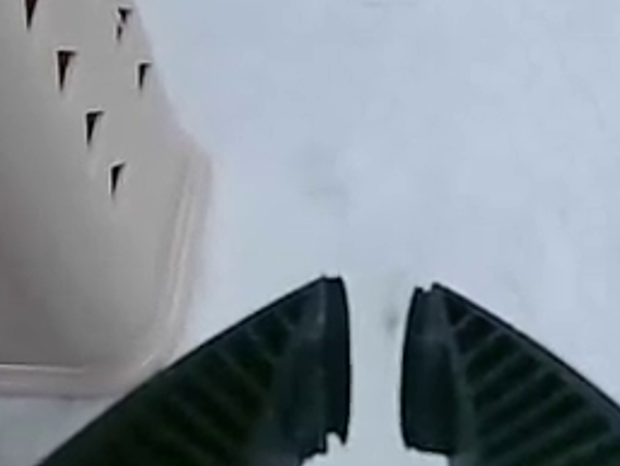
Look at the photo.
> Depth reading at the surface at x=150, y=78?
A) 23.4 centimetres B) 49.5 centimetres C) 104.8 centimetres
A
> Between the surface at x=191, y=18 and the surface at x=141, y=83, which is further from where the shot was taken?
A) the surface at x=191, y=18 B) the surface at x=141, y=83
A
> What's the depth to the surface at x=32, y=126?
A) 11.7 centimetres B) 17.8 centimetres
B
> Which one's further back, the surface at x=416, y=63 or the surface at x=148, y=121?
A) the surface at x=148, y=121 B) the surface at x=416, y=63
B
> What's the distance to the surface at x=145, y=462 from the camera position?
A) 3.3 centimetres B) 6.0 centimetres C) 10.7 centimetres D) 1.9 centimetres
C
